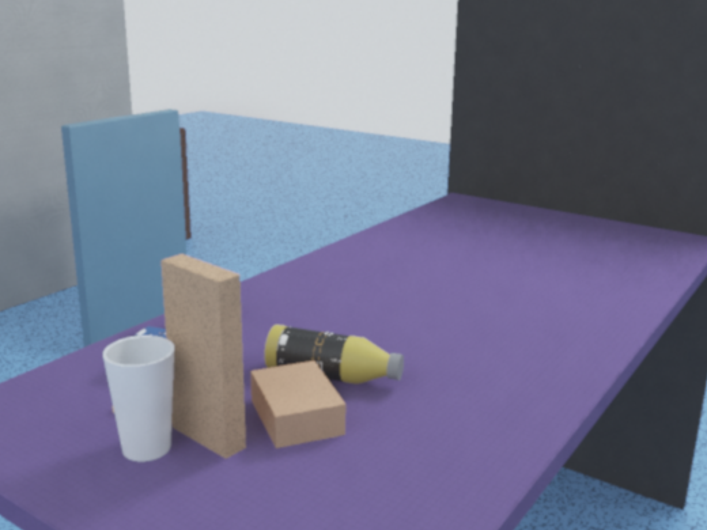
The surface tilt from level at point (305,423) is 90 deg.
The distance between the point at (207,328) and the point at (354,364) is 8.5 in.
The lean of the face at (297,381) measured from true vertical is 90 deg.
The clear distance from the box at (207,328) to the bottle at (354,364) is 4.7 in.
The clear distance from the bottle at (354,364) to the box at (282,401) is 0.4 in.
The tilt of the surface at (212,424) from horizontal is 90 deg.
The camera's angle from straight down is 70 deg.
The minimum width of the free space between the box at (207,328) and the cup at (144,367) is 0.3 in.
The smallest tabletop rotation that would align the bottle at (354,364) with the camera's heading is 73 deg.
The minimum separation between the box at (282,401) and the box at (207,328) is 1.1 in.
